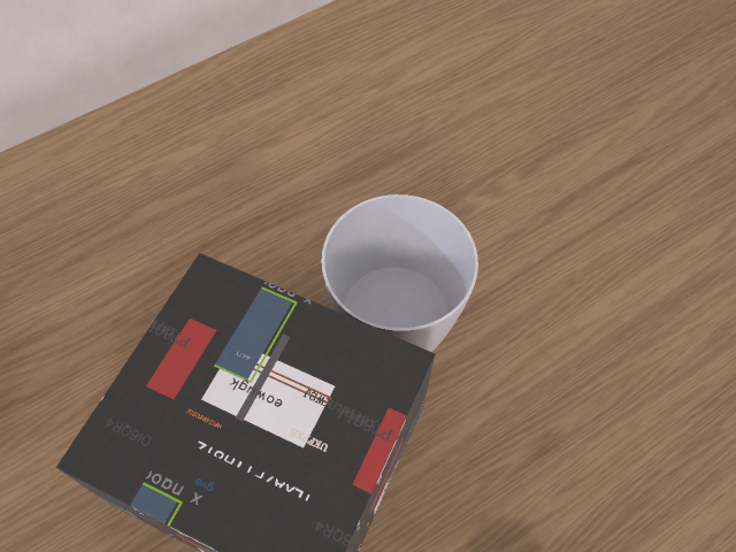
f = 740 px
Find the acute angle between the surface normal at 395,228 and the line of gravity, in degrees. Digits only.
83
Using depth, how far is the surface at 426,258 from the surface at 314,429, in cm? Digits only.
16
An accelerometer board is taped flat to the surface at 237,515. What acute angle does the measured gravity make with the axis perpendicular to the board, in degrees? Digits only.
0
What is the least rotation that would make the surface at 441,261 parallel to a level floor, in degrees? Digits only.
81
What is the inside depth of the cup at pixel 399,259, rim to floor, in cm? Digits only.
7
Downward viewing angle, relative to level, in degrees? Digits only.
62
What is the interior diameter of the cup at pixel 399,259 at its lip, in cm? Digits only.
9
